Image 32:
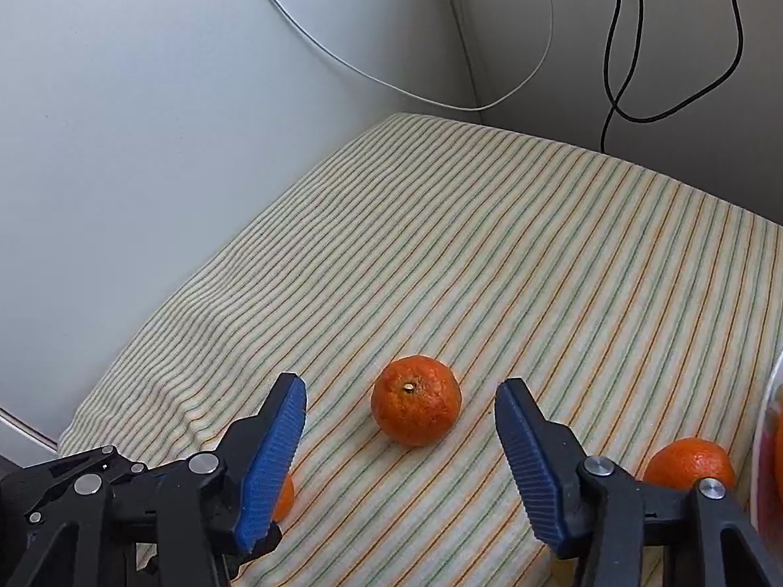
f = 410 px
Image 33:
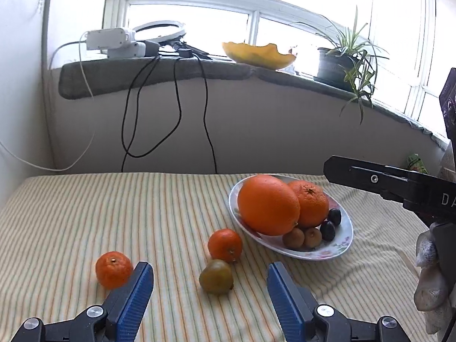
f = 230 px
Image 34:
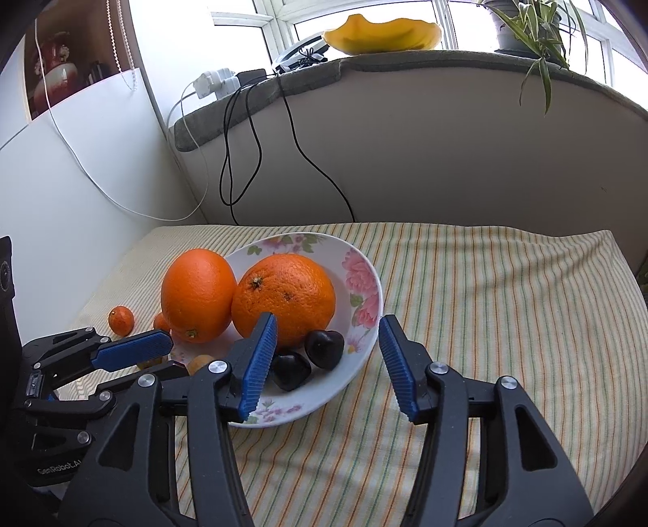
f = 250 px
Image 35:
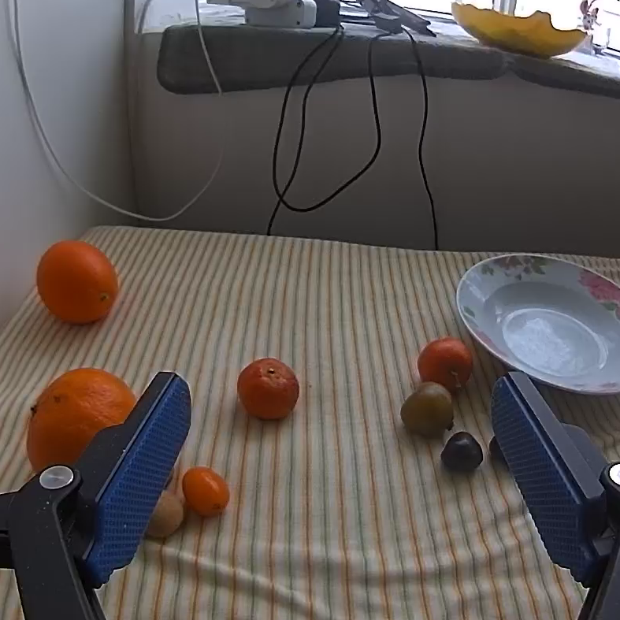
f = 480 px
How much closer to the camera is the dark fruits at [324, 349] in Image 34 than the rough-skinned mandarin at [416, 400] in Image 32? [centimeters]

2.5

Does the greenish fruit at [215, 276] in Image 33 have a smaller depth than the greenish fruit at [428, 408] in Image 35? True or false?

true

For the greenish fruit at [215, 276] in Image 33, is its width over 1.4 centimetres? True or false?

true

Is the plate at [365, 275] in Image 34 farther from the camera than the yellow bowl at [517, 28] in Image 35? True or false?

false

